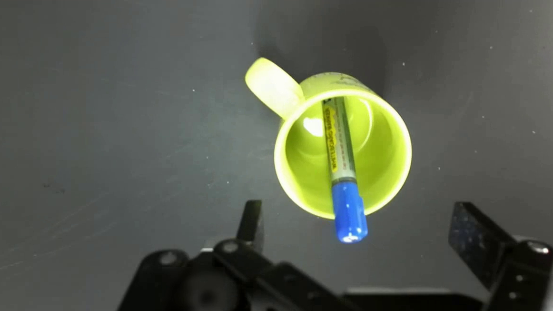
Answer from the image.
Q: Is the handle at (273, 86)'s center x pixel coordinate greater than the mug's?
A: no
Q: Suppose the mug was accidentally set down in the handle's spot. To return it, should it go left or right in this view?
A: right
